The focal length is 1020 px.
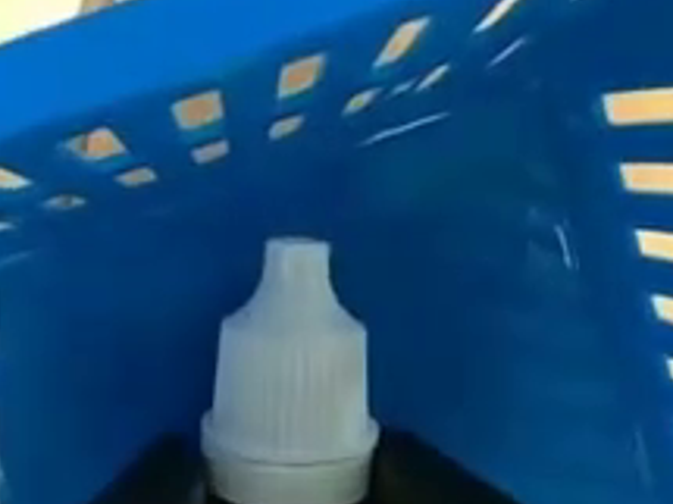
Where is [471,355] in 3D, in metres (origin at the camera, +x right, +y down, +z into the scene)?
(0.015, 0.012, 0.116)

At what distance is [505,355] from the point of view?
0.116 metres

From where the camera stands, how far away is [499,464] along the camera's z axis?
0.118m

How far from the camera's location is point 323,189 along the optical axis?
111 millimetres

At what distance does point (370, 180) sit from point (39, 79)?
6.3cm

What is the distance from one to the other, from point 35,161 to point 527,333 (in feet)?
0.223

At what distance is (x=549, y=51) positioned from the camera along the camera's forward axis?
10.2 centimetres

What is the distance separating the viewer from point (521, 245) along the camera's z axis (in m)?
0.115

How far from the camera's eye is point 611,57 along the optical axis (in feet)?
0.321

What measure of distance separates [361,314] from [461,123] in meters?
0.023

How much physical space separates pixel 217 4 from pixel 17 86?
0.011 meters

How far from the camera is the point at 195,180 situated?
101 millimetres

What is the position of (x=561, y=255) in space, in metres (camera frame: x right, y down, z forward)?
(0.024, 0.001, 0.116)

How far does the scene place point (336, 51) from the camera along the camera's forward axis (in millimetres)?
61

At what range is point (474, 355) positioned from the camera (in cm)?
11.6

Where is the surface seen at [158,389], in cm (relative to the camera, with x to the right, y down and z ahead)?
(-2.0, 1.5, 11.2)

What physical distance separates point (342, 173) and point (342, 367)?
0.078 feet
